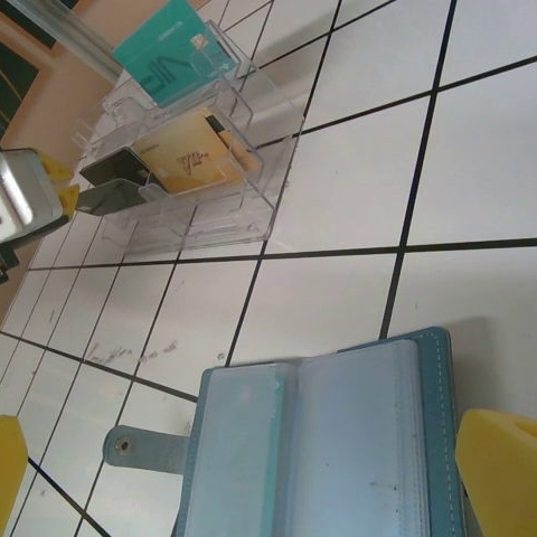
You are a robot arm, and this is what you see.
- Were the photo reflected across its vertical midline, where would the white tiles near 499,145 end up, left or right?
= left
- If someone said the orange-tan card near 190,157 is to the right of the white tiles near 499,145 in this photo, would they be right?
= no
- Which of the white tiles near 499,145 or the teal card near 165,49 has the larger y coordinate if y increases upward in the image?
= the teal card
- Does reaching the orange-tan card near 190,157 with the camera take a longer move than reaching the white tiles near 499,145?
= yes
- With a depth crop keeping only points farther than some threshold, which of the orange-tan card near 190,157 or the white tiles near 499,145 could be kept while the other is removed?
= the orange-tan card
